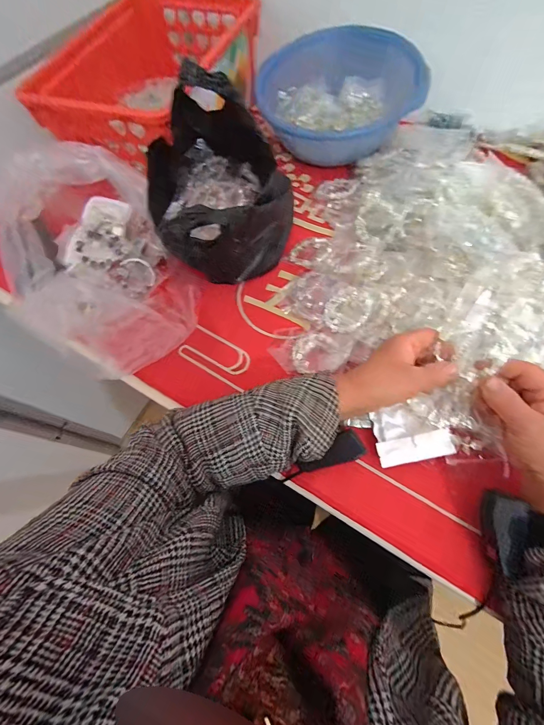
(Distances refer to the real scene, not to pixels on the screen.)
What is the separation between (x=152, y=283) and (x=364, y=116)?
437 millimetres

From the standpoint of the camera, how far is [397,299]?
1.191 ft

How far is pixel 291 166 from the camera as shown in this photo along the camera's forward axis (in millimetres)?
530

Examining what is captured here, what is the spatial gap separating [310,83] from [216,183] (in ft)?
0.90

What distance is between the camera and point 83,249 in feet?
1.35

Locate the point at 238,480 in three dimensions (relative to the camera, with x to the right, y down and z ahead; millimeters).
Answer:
(-34, 121, 301)

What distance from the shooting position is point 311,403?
0.926 ft

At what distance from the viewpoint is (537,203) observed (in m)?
0.38

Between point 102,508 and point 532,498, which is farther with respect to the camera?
point 532,498

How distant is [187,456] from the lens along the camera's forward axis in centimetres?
28.6

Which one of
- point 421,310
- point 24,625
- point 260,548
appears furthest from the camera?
point 421,310

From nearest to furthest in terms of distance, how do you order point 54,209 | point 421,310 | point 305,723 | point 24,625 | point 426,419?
point 24,625 < point 305,723 < point 426,419 < point 421,310 < point 54,209

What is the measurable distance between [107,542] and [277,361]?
26.7 cm

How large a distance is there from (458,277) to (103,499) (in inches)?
16.58

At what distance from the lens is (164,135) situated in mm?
372

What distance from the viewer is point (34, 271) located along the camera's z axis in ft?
1.26

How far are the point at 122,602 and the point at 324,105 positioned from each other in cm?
64.0

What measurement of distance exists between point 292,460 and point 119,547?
167 millimetres

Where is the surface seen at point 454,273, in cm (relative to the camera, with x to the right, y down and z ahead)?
(21.7, -10.6, 35.2)

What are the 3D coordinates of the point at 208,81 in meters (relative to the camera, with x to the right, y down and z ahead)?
(-0.064, -0.284, 0.298)

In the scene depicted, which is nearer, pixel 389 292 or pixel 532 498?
pixel 532 498

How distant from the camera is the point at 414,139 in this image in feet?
1.64

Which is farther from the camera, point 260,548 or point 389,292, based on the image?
point 389,292
